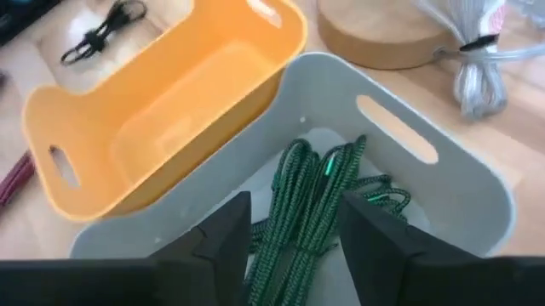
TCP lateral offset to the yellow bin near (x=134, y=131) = Left 5.7 inches
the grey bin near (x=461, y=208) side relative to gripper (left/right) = Right
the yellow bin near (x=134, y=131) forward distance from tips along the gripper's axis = 6.6 inches
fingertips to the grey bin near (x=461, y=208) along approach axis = 1.0 inches
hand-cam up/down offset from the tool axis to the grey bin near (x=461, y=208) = Down 0.7 inches
